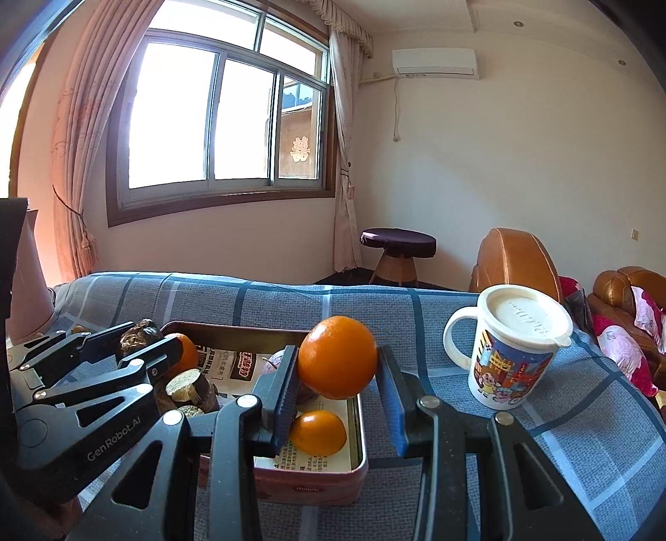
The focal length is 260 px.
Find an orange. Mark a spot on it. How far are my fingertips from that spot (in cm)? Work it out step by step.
Where the fingertips would meet: pixel (337, 357), depth ≈ 12.9 cm
Orange: pixel (338, 352), depth ≈ 10.3 cm
Forward = object depth - fingertip depth = 10.3 - 12.9 = -2.6 cm
Right of the fingertips ≈ 0.0 cm
Down from the fingertips ≈ -1.0 cm
Straight-line distance = √(forward² + right² + down²) = √((-2.6)² + 0.0² + (-1.0)²) = 2.8 cm
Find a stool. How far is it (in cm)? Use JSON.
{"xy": [401, 245], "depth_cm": 178.3}
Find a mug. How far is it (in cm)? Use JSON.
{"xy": [523, 327], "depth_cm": 17.0}
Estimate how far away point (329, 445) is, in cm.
14.9
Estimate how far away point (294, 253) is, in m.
1.957
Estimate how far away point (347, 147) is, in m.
2.037
